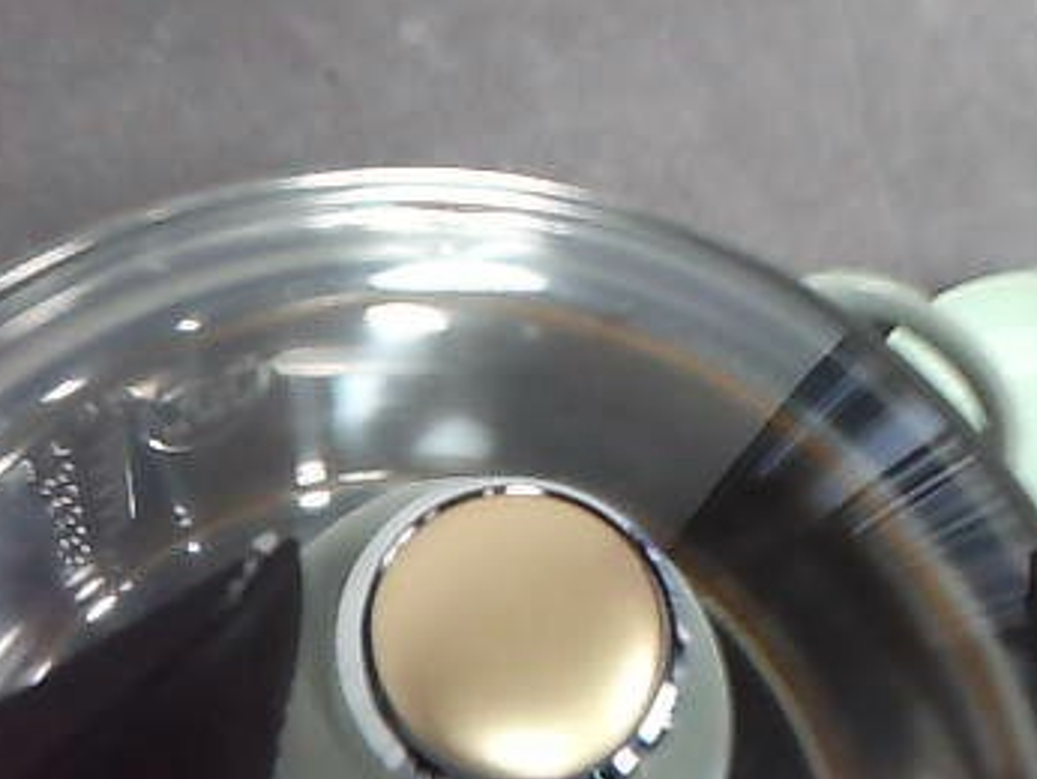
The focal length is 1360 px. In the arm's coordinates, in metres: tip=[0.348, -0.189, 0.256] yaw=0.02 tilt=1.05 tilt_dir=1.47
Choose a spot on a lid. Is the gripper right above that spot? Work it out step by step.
Lid: at (672, 699)
Spot straight below the gripper: (583, 776)
Offset right in the picture: about 0.012 m
Offset up in the picture: about 0.011 m
Picture right, in the arm's axes = (cos(yaw), sin(yaw)) = (cos(0.02), sin(0.02)) = (1.000, 0.020)
Picture up, in the arm's axes = (-sin(yaw), cos(yaw)) = (-0.020, 1.000)
Move = offset right * picture right + offset up * picture up = 0.012 * (1.000, 0.020) + 0.011 * (-0.020, 1.000) = (0.012, 0.011) m
Target = tip + move = (0.348, -0.189) + (0.012, 0.011) = (0.360, -0.178) m
Length of the move = sqrt(0.012^2 + 0.011^2) = 0.016 m
Lined up (within 0.02 m)? 0.016 < 0.02, so yes
